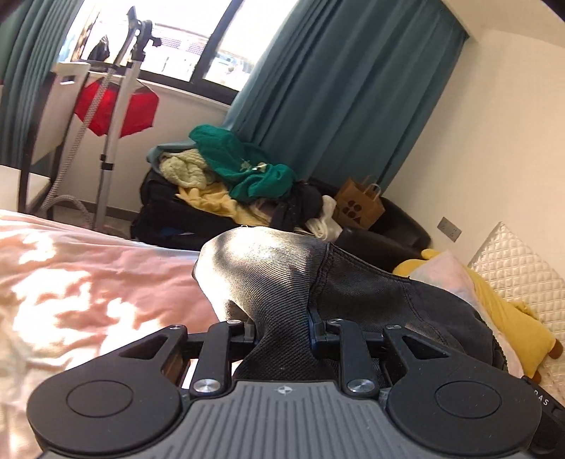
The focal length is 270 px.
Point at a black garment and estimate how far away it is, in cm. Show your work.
Pixel: (303, 203)
Edges: (279, 201), (318, 216)
Size in the image = √((318 - 279)² + (216 - 201)²) = 42 px
Actual size ≈ 21.4 cm
Depth = focal length × actual size / size in the image = 270 × 21.4 / 42 = 137.6 cm
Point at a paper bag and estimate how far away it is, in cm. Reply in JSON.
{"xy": [360, 208], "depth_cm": 165.0}
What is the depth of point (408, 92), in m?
1.48
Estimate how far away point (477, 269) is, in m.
1.17
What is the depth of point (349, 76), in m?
1.35
